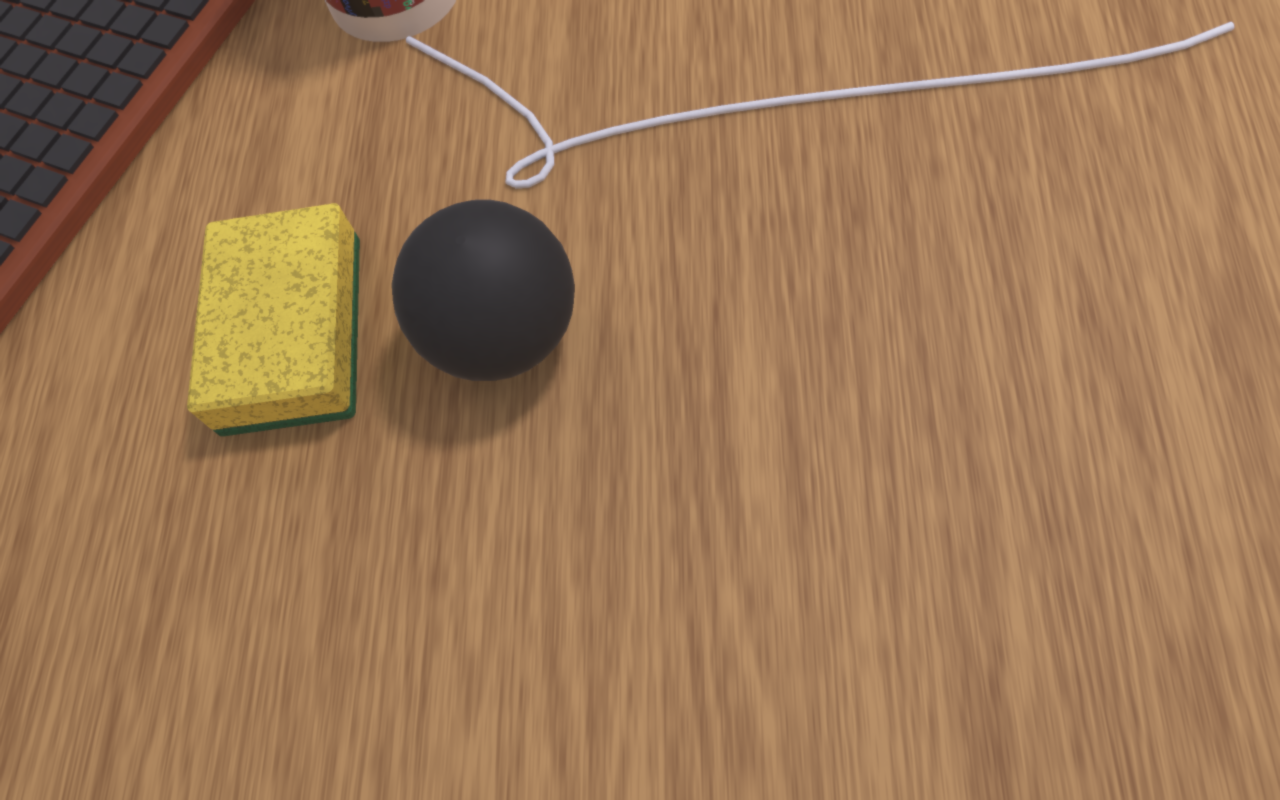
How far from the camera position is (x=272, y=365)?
1.258 ft

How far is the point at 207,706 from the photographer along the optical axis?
1.172 feet

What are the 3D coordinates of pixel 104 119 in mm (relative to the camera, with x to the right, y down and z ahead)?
(-241, -126, 460)

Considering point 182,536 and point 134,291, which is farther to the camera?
point 134,291

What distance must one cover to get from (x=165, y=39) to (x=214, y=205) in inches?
3.61

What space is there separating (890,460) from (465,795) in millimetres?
185

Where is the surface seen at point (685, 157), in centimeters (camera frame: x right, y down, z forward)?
(1.9, -10.3, 43.7)

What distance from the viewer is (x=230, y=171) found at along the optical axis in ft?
1.51

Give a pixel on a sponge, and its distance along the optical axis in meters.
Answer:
(276,322), 0.391 meters

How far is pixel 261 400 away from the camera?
0.38 metres

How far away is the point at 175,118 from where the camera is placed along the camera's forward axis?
1.571 feet

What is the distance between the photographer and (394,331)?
0.41 meters

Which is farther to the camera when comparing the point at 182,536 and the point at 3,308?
the point at 3,308

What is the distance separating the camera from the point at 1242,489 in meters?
0.35

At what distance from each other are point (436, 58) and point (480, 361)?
19.0 cm

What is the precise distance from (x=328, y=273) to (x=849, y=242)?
20.6 centimetres

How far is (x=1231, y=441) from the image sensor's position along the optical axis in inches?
14.09

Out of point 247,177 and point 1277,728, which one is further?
point 247,177
